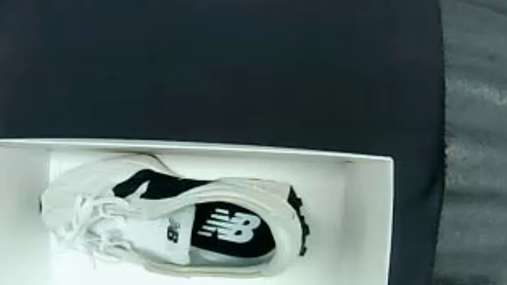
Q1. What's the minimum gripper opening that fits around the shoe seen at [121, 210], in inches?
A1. About 3.5 in.

